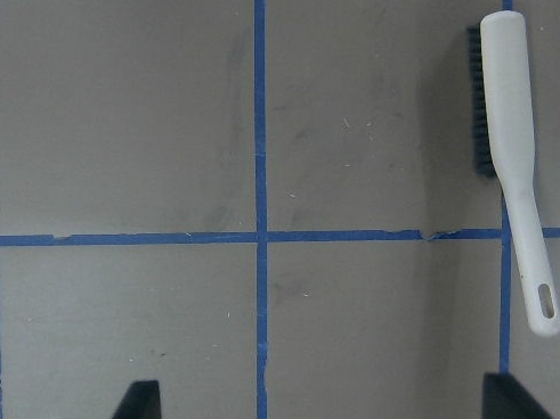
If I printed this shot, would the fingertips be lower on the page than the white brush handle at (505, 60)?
yes
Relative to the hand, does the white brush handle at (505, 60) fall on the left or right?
right
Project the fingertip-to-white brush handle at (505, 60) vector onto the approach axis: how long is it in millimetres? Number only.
313
